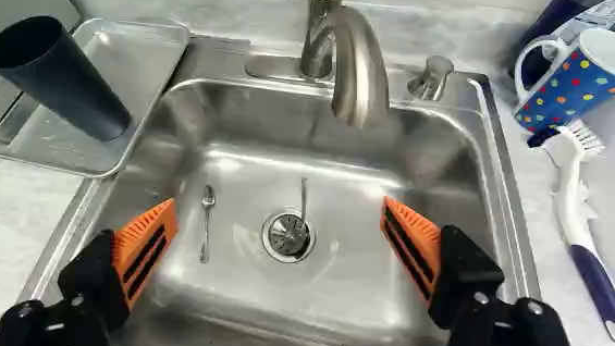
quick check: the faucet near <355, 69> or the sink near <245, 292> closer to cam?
the faucet

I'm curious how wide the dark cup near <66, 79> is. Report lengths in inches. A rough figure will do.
3 in

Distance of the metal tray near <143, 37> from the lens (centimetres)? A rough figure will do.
53 cm

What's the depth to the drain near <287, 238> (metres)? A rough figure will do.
0.55 m

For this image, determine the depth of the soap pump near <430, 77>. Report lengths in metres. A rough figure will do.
0.42 m

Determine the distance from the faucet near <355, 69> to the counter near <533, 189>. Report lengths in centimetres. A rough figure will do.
36 cm

